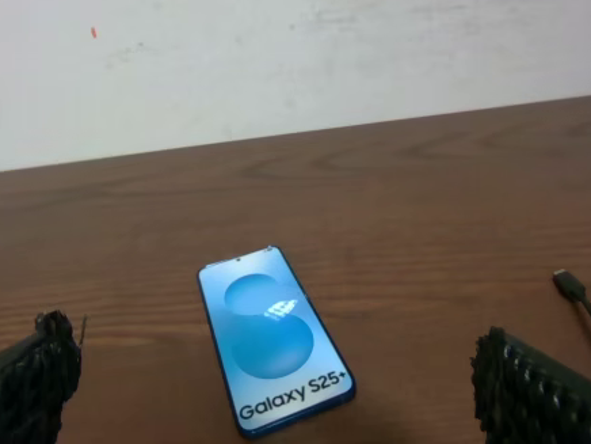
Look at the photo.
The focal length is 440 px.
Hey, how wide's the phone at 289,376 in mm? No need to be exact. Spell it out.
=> seventy-three millimetres
